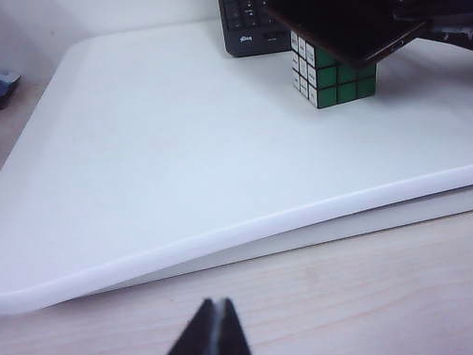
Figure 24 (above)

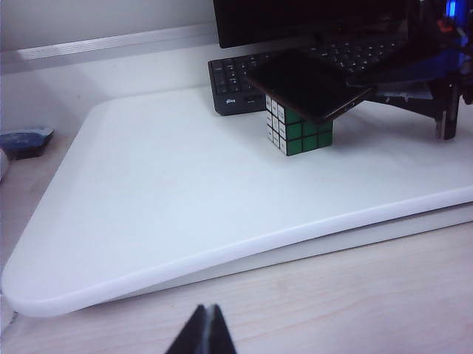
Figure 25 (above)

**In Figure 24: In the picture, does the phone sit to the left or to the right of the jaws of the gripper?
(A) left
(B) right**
B

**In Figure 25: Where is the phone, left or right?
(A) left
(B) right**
B

